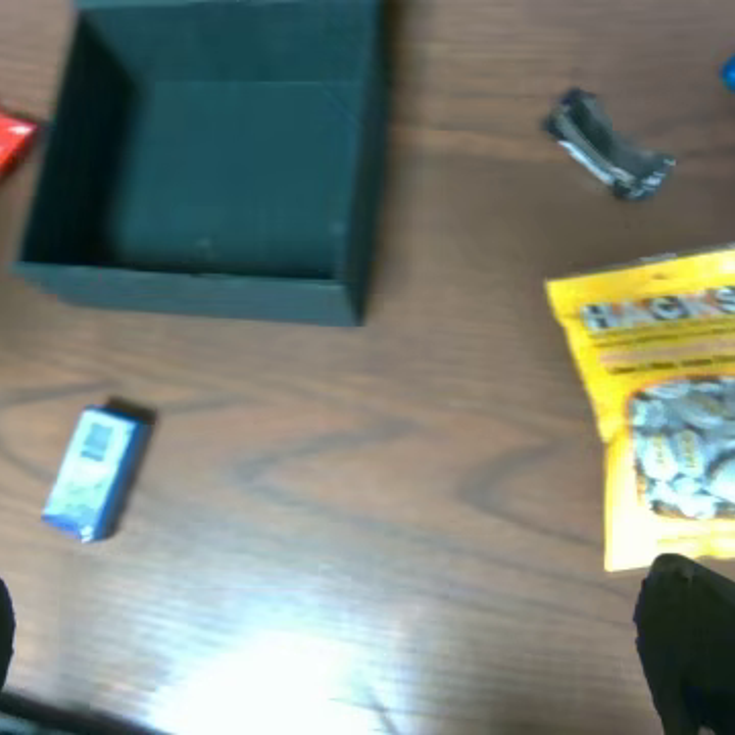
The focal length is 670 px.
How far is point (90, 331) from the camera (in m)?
0.453
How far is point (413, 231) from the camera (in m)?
0.429
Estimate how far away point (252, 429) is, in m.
0.417
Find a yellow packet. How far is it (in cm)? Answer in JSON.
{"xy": [711, 497], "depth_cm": 33.8}
